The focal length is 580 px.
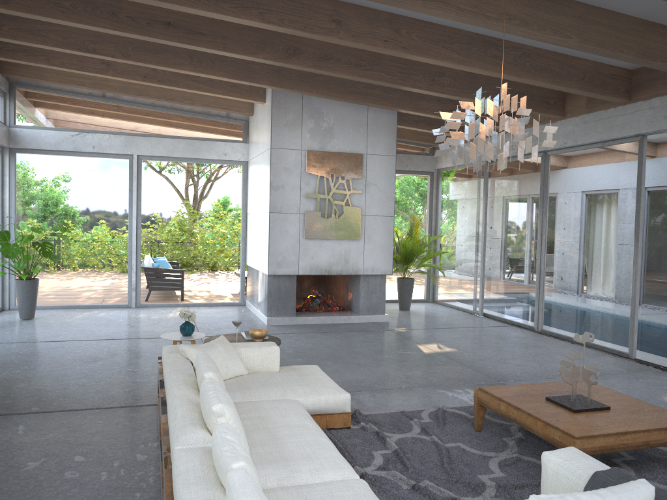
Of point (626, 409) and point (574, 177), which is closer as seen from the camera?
point (626, 409)

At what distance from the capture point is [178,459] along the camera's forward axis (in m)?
2.54

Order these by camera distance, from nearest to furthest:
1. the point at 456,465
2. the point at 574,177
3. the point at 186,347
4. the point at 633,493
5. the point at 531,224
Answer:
the point at 633,493
the point at 456,465
the point at 186,347
the point at 574,177
the point at 531,224

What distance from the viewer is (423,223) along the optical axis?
1185 cm

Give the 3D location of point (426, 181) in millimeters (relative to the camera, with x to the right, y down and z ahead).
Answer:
(1900, -1406, 11821)

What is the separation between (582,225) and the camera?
7.96 meters

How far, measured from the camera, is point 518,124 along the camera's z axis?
341 centimetres

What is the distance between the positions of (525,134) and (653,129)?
4257mm

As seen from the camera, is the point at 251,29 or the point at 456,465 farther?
the point at 251,29

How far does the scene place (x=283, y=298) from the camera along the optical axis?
8.97m

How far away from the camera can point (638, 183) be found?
277 inches

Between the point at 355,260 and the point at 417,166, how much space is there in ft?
11.1

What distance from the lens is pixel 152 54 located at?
7.51 meters

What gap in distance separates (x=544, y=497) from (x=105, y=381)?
4.61 metres

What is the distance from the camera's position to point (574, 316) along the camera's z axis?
810 centimetres

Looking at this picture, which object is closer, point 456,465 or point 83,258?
point 456,465

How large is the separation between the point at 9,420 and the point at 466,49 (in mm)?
5564

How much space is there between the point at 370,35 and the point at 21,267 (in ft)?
19.5

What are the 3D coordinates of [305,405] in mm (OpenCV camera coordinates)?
(-210, 1154, 4272)

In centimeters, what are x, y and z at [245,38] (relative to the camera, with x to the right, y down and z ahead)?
(-102, -246, 670)

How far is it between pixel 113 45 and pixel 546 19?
17.2 feet

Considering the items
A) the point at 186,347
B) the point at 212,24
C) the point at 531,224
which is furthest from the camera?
the point at 531,224

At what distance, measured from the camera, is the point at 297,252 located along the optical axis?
887cm
